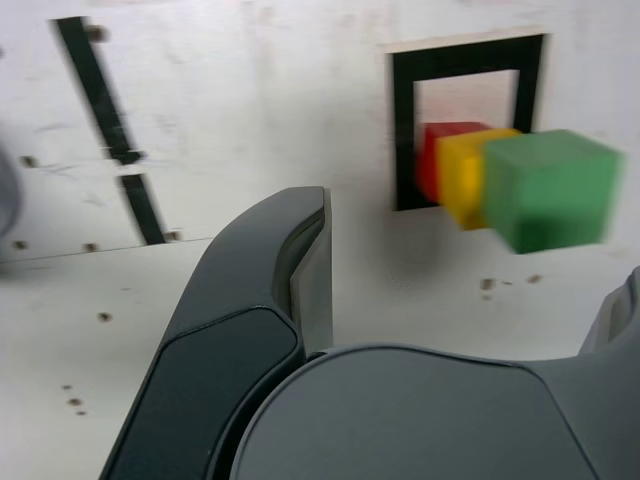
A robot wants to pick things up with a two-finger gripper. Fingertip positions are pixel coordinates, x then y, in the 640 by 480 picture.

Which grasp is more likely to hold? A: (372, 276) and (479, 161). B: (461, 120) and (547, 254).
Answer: B

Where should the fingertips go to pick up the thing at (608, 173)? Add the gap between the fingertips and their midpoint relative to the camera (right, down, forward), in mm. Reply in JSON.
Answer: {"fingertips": [[474, 242], [597, 115]], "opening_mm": 76, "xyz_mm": [102, -27, 184]}

